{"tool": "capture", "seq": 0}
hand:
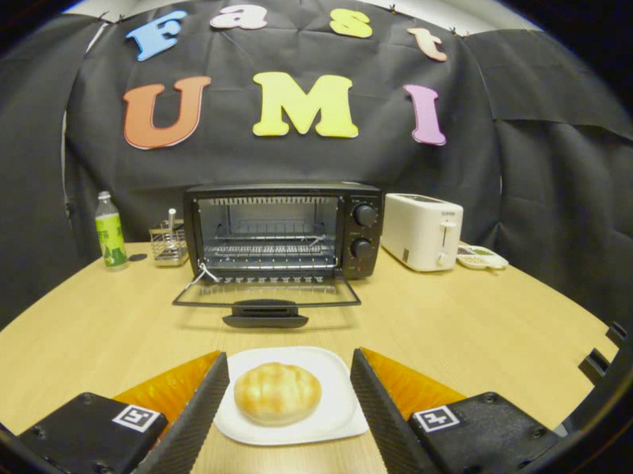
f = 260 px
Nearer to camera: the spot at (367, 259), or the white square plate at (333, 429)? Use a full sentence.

Of the spot at (367, 259) and the white square plate at (333, 429), nearest the camera position is the white square plate at (333, 429).

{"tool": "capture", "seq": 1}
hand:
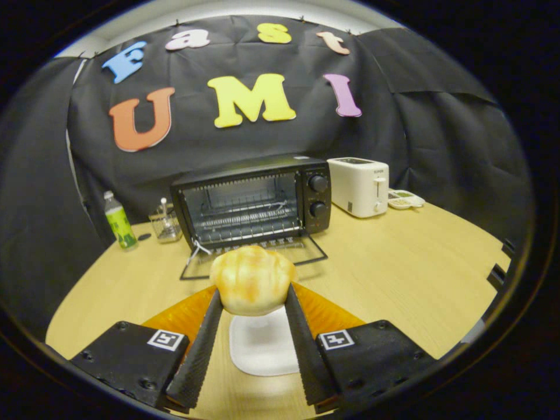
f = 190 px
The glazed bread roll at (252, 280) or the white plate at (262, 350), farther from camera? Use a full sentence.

Ranking the glazed bread roll at (252, 280) and the white plate at (262, 350) by depth, the farther comes out as the white plate.

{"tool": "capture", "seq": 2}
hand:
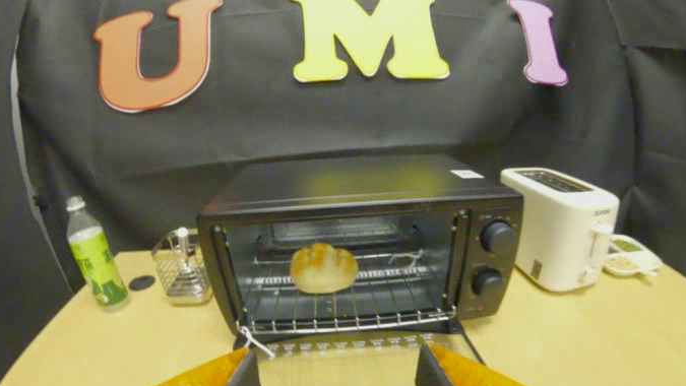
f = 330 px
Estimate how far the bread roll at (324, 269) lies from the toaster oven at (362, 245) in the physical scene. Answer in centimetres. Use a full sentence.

In the real scene, the toaster oven at (362, 245) and the bread roll at (324, 269) are separated by 16.4 cm, point to point.

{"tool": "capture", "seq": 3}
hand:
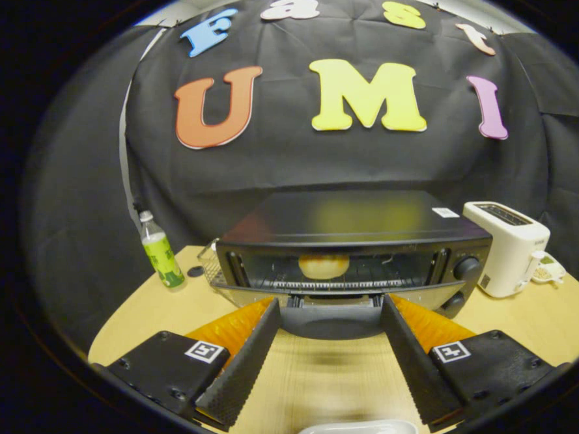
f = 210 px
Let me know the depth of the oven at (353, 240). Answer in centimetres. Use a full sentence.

From the look of it, the oven at (353, 240) is 19.4 cm from the camera.

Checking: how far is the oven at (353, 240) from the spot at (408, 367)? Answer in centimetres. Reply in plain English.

Straight-line distance, the oven at (353, 240) to the spot at (408, 367): 14.5 cm.

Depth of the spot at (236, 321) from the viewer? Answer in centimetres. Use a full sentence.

Seen from the camera, the spot at (236, 321) lies at a depth of 10.8 cm.

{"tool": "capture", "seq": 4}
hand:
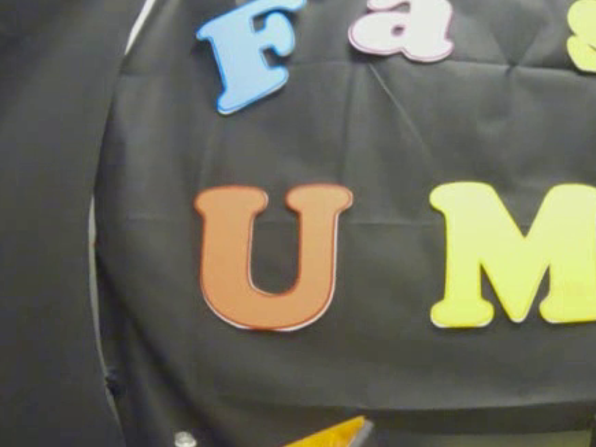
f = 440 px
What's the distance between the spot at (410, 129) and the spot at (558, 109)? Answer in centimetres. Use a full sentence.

The distance separating the spot at (410, 129) and the spot at (558, 109) is roughly 30.7 cm.

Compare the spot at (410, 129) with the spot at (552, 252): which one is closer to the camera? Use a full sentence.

Looking at the spot at (410, 129) and the spot at (552, 252), the camera sits closer to the spot at (552, 252).

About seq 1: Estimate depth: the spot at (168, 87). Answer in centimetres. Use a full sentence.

Relative to the camera, the spot at (168, 87) sits at a depth of 50.3 cm.

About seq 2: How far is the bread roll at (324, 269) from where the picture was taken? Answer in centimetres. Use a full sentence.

The bread roll at (324, 269) sits 33.1 cm from the camera.

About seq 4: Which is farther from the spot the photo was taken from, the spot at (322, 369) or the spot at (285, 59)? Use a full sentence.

Between the spot at (285, 59) and the spot at (322, 369), the one that lies farther from the camera is the spot at (285, 59).

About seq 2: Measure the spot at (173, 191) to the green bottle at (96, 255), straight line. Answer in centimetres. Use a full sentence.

A straight line from the spot at (173, 191) to the green bottle at (96, 255) would be 27.0 cm long.

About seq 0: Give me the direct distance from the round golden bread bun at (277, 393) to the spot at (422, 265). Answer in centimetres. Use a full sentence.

The estimated distance from the spot at (422, 265) to the round golden bread bun at (277, 393) is 43.0 cm.

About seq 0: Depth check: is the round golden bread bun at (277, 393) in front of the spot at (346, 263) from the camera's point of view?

Yes

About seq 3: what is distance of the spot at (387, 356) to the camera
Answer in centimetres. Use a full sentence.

Looking through the camera, the spot at (387, 356) is about 20.0 cm away.

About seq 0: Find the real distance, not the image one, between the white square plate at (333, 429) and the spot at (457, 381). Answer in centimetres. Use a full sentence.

A straight line from the white square plate at (333, 429) to the spot at (457, 381) would be 15.2 cm long.

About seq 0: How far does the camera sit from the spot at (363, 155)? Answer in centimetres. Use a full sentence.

Looking through the camera, the spot at (363, 155) is about 78.3 cm away.

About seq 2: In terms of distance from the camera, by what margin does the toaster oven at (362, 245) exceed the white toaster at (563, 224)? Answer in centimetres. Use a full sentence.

The toaster oven at (362, 245) is farther from the camera than the white toaster at (563, 224) by 13.1 cm.

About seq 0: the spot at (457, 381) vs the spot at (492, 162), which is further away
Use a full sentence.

Of the spot at (457, 381) and the spot at (492, 162), the one farther from the camera is the spot at (492, 162).

